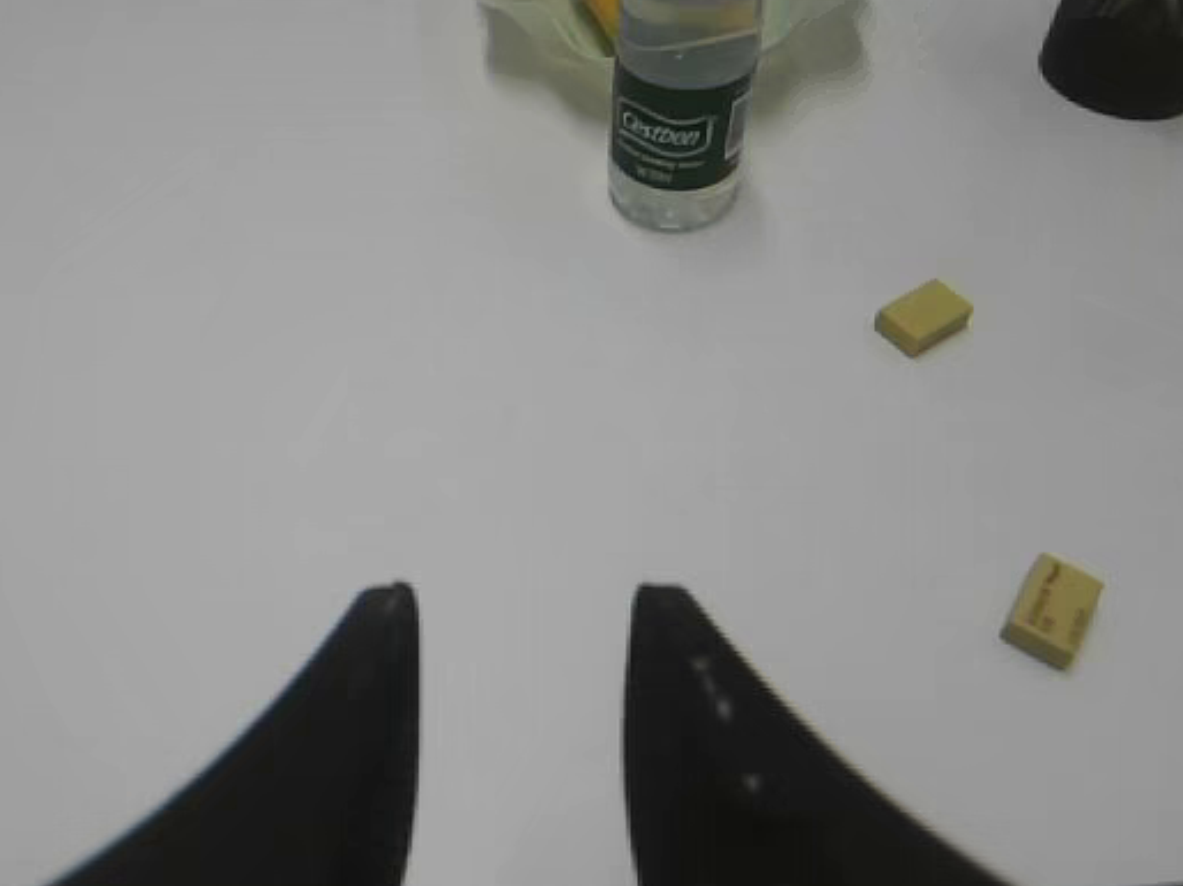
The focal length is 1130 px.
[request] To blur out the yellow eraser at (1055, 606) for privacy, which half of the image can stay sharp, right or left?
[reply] left
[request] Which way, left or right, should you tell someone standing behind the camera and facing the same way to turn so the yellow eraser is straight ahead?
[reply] right
